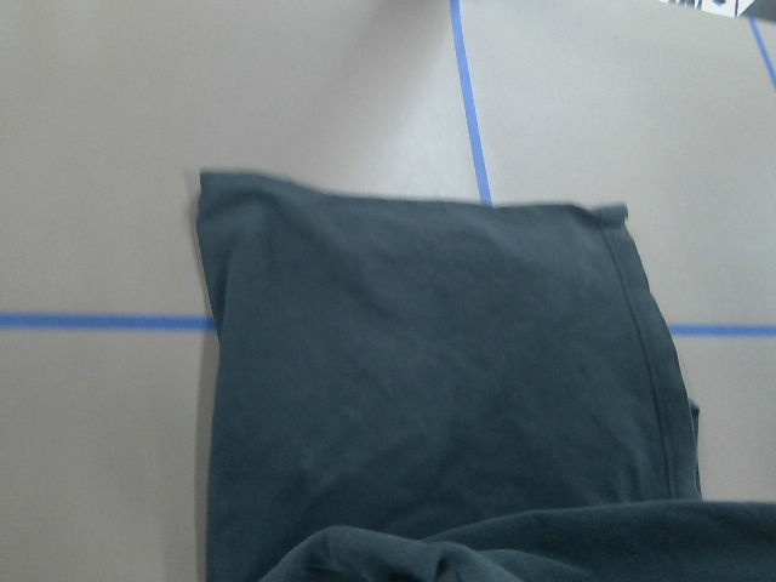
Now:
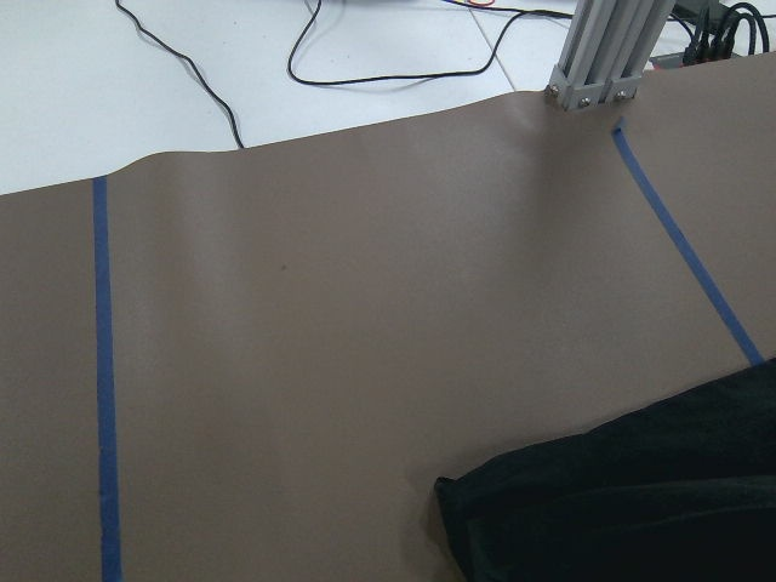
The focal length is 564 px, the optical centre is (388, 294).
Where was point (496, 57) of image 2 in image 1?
out of view
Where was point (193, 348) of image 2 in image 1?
[42, 20]
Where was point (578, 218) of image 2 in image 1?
[398, 44]
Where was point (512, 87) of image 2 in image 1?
out of view
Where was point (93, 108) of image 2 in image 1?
out of view
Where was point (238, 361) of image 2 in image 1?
[77, 41]
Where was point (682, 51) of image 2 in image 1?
out of view
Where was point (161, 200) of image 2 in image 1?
out of view
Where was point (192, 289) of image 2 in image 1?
out of view
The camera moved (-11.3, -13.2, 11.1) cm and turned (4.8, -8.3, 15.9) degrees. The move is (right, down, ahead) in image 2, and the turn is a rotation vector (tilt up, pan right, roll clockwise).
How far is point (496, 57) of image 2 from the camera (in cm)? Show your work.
In image 1: out of view, so can't triangulate
Depth ≈ 66.0 cm
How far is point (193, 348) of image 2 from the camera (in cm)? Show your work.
In image 1: (42, 20)
Lens distortion: small
Without the rotation = (42, 20) rotated by (-4.8, 8.3, -15.9) degrees = (105, 177)
Parallax in y = 177 - 348 = -171 px
Pixels from centre = 177 - 294 = -117 px
Depth = (focal length × move down - pixels from centre × move ahead) / parallax = (564 × (-13.2) - (-117) × 11.1) / (-171) = (-7444.8 - (-1298.7)) / (-171) = -6146.1 / (-171) = 35.9 cm
